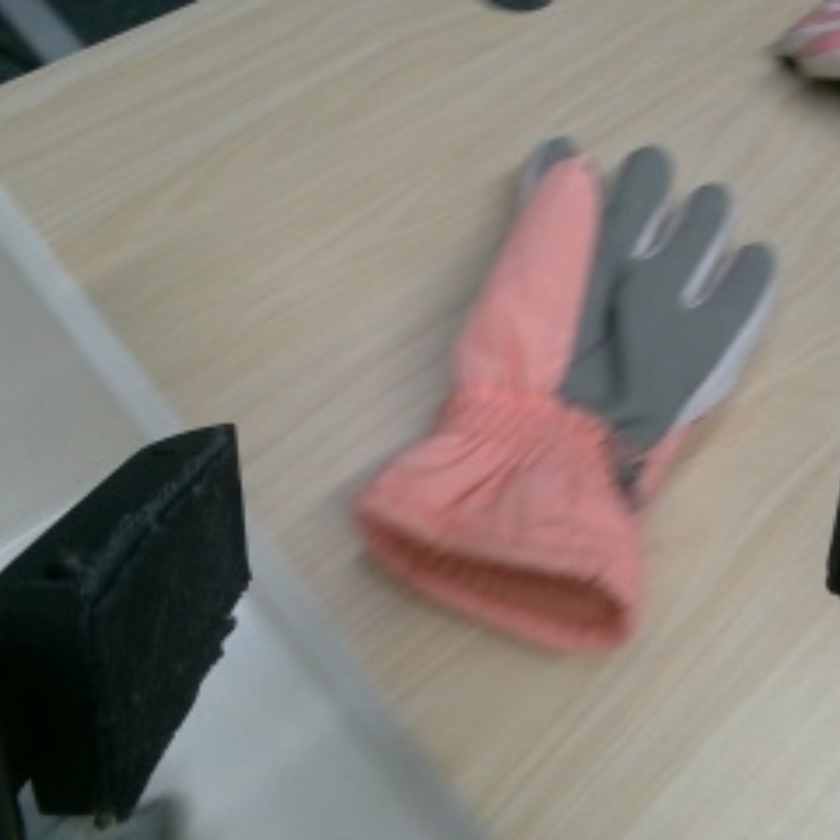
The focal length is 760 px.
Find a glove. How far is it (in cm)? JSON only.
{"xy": [596, 393], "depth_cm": 26.4}
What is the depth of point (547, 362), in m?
0.267
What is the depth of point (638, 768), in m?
0.249
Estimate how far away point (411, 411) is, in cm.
29.9
